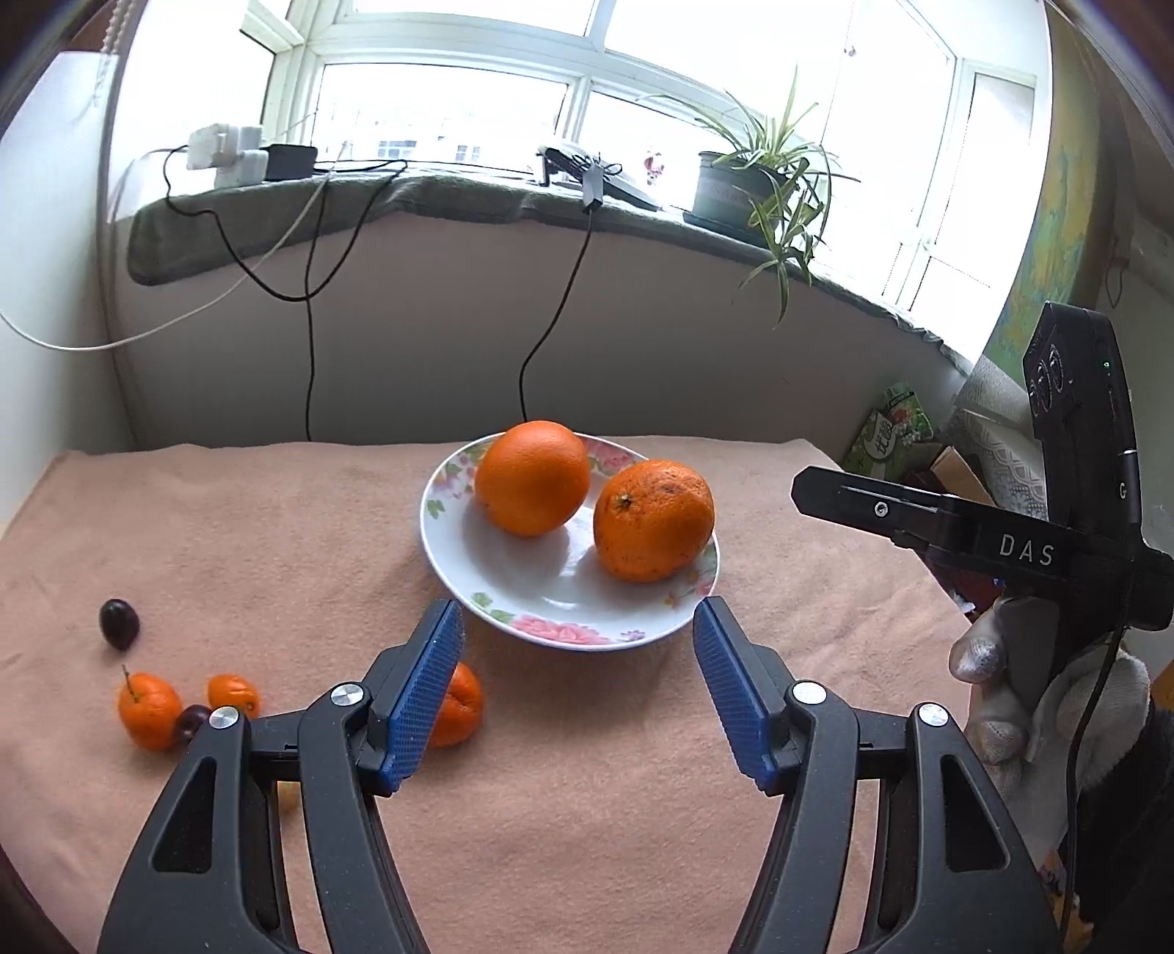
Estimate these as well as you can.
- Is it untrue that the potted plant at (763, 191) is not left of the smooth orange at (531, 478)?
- no
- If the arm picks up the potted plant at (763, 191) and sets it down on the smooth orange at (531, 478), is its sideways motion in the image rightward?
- no
